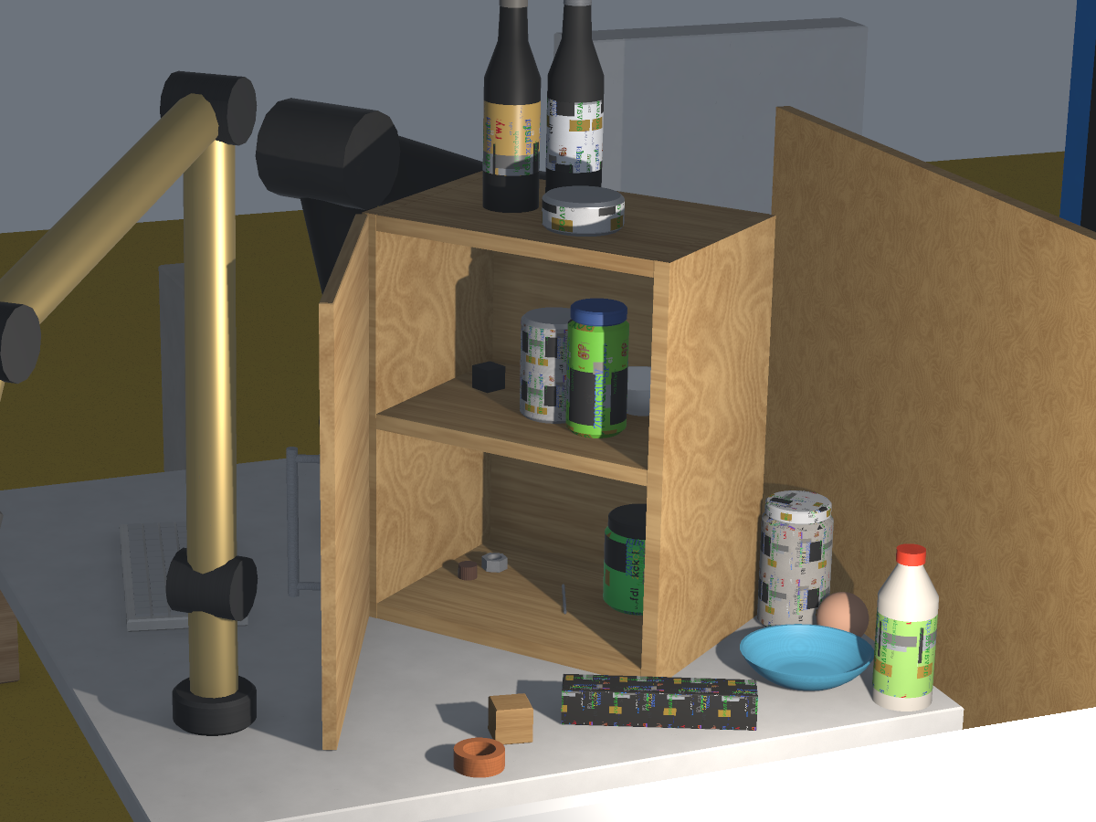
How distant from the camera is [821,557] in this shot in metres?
2.862

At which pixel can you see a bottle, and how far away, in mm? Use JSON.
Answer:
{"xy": [905, 635], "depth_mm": 2674}

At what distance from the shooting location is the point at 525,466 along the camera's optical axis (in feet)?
9.994

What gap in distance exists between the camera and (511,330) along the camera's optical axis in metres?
3.007

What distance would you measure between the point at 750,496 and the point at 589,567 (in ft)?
0.804

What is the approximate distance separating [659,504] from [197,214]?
560mm

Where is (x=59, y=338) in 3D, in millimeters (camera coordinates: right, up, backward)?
(-1120, 167, -6072)

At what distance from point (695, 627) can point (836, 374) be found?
29.83 inches

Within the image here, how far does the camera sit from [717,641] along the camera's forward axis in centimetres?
285.8

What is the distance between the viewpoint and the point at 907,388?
330.1 centimetres

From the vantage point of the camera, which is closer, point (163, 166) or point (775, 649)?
point (163, 166)

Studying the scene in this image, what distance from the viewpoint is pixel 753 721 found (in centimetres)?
264.5

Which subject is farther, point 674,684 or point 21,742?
point 21,742

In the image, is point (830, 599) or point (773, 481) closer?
point (830, 599)

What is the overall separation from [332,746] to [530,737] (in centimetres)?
19.4

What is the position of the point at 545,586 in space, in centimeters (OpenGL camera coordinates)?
(-0.3, -19.7, -296.0)

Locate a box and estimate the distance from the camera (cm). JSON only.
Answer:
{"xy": [659, 701], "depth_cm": 264.2}

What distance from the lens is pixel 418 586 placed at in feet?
9.688

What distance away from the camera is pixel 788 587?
2.865 m
